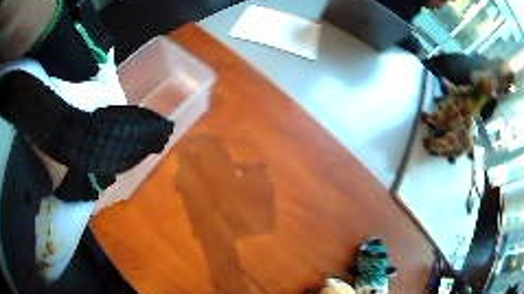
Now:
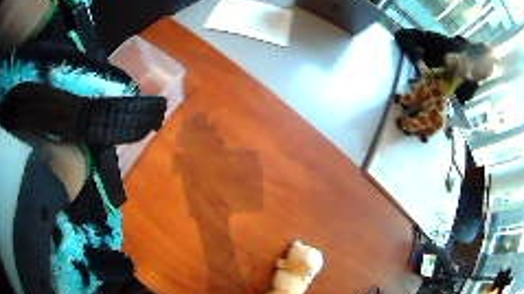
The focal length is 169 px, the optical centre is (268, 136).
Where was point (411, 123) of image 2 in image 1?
[438, 144]
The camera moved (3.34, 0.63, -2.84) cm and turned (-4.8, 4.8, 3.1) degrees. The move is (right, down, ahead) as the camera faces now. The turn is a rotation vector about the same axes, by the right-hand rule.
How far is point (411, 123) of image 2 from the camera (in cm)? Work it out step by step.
In image 1: (438, 144)
Lens distortion: too large to triangulate
Estimated depth ≈ 47.0 cm
